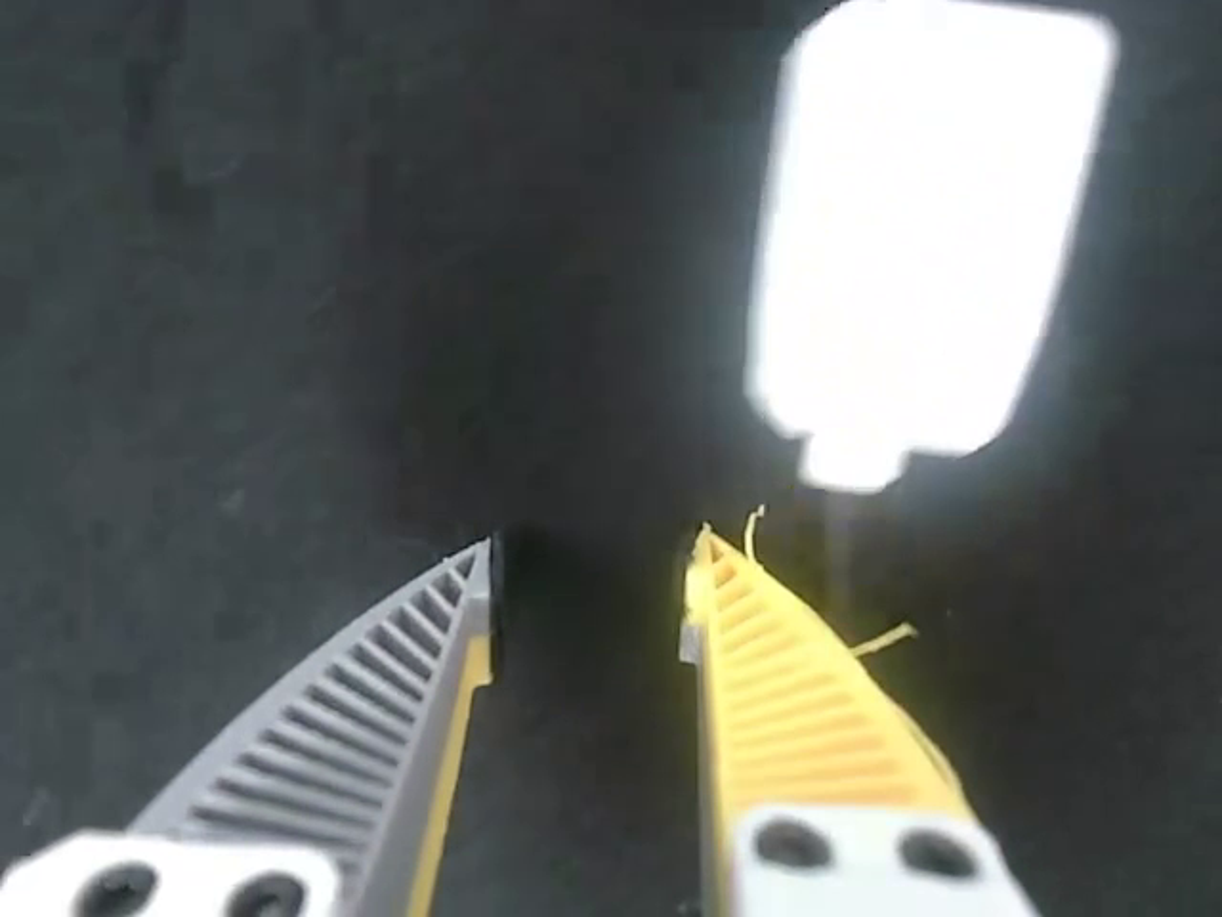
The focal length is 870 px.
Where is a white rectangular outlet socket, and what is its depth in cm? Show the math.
Position in the image: (927, 230)
Edge pixels: (761, 222), (1063, 268)
Size in the image = sqrt((1063 - 761)**2 + (268 - 222)**2) = 305 px
Real size ~ 4.3 cm
Depth = focal length * real size / size in the image = 870 * 4.3 / 305 = 12.3 cm
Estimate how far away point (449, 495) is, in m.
0.124
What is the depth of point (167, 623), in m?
0.126
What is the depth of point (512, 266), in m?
0.119
